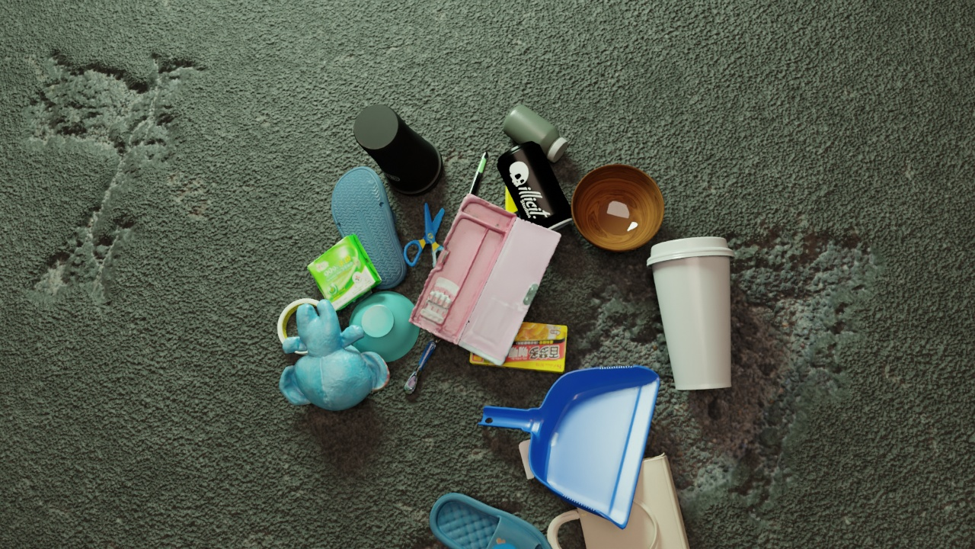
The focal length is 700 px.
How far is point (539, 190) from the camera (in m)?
1.113
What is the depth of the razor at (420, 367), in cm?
114.3
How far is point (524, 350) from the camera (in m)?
1.115
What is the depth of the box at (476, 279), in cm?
112.0
